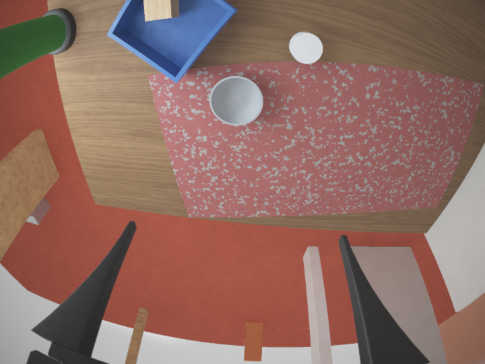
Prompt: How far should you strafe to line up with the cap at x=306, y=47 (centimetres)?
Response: I'd say 8 centimetres to the right.

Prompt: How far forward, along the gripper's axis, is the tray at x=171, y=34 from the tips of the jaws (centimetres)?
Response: Still 33 centimetres.

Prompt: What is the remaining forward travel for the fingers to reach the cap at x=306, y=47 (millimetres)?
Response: The cap at x=306, y=47 is 310 millimetres ahead.

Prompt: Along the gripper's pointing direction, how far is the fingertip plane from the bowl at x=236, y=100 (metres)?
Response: About 0.33 metres, forward only.

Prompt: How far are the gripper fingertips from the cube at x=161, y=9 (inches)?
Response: Around 13 inches, I'd say.

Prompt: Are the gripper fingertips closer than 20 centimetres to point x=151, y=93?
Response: no

